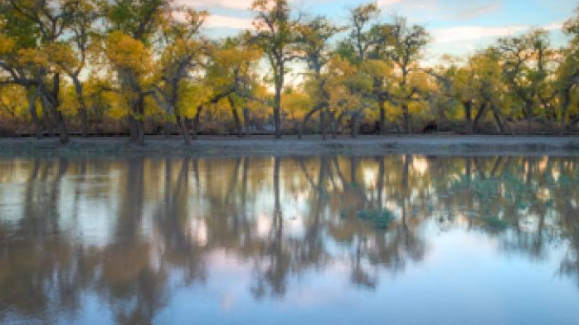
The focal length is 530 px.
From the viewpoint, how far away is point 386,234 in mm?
11990

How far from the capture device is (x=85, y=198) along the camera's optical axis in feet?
56.3

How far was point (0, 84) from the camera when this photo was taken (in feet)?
136

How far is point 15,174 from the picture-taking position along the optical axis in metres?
24.8

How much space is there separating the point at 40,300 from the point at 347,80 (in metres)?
42.2

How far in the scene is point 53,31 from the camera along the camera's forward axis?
146 feet

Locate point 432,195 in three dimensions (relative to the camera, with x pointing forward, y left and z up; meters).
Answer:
(18.26, -4.85, -1.10)

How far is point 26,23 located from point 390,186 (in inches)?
1526

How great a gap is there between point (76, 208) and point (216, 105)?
43.9m

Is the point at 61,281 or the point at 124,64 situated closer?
the point at 61,281

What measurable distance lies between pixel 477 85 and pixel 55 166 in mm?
42321

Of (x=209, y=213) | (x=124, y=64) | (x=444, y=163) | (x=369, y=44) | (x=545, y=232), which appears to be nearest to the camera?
(x=545, y=232)

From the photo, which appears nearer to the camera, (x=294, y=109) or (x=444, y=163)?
(x=444, y=163)

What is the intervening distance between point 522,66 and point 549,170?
38.9 metres

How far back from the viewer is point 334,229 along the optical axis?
12.6 meters

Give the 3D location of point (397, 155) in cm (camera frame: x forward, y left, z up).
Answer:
(4166, -841, 56)

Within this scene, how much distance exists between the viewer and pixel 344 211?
14.9m

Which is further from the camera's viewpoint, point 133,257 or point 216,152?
point 216,152

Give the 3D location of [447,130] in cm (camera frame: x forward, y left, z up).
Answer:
(7085, -2092, 425)

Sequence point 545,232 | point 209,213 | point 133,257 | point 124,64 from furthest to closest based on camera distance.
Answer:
point 124,64 → point 209,213 → point 545,232 → point 133,257

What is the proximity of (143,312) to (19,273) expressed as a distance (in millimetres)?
3054

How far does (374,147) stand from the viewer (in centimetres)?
4774

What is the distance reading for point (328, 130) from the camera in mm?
67858
